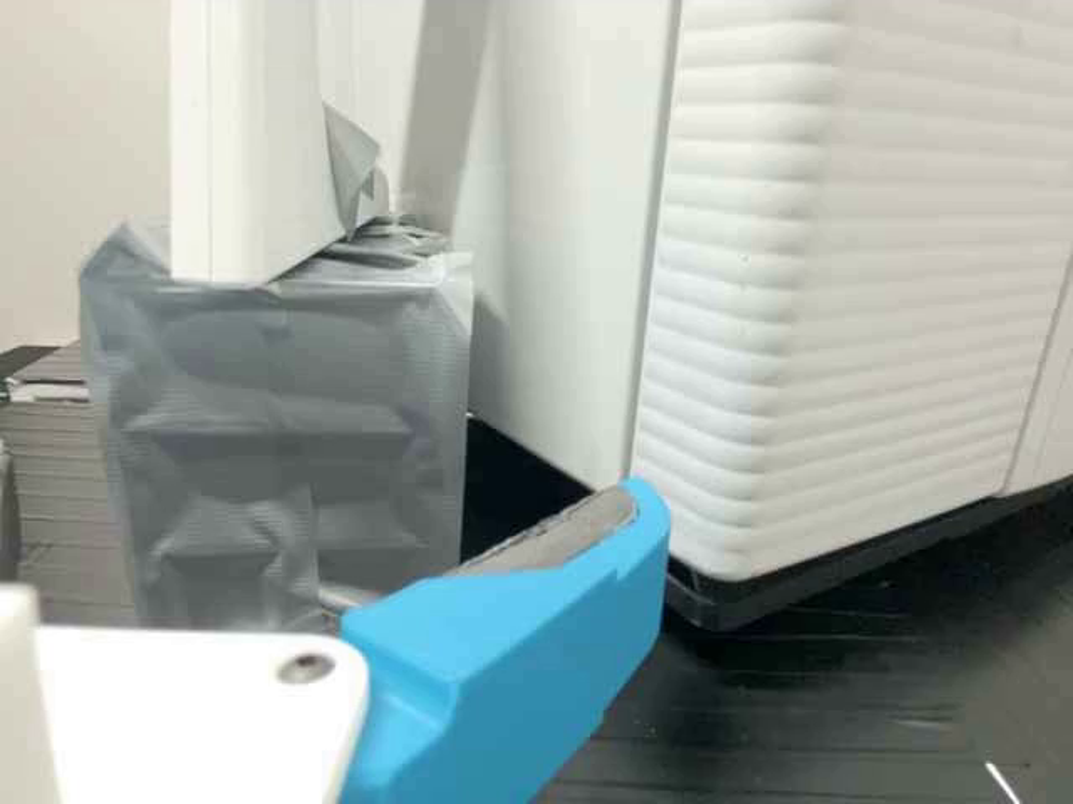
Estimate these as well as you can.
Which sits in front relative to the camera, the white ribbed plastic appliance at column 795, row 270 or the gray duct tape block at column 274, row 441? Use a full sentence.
In this photo, of the white ribbed plastic appliance at column 795, row 270 and the gray duct tape block at column 274, row 441, the one closer to the camera is the white ribbed plastic appliance.

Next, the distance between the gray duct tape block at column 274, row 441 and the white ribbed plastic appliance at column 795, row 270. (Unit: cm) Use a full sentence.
As the crow flies, the gray duct tape block at column 274, row 441 to the white ribbed plastic appliance at column 795, row 270 is 13.8 centimetres.

